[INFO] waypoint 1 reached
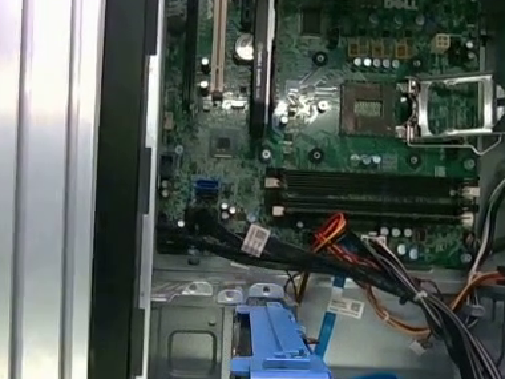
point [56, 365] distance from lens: 403 mm
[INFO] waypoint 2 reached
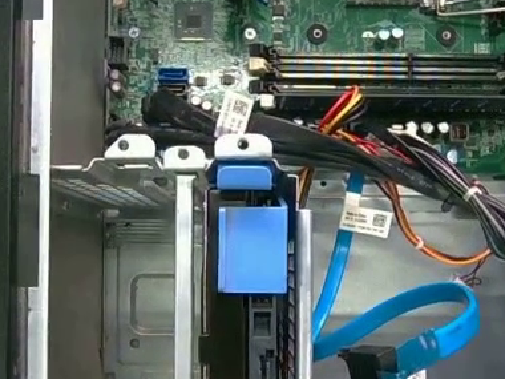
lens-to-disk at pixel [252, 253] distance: 160 mm
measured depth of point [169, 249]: 312 mm
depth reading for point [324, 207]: 313 mm
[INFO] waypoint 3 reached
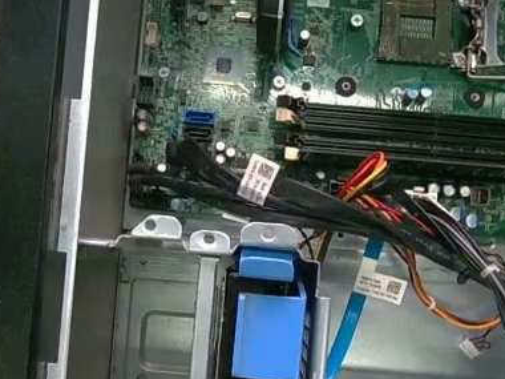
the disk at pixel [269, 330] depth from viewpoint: 159 mm
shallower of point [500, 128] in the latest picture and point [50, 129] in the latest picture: Point [50, 129] in the latest picture
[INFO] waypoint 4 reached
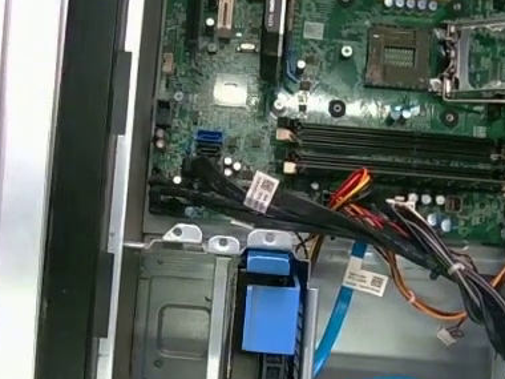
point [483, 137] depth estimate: 352 mm
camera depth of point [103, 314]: 192 mm
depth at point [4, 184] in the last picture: 370 mm
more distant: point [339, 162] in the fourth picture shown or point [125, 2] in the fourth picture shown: Point [339, 162] in the fourth picture shown
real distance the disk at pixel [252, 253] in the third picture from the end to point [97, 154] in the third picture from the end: 148 mm
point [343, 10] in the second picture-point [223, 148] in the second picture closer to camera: Point [223, 148] in the second picture
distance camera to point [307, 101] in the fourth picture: 359 mm
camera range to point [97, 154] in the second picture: 278 mm
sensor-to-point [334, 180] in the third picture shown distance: 295 mm
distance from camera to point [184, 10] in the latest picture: 364 mm
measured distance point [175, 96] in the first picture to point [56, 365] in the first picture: 230 mm
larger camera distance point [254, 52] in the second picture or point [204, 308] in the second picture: Point [254, 52] in the second picture
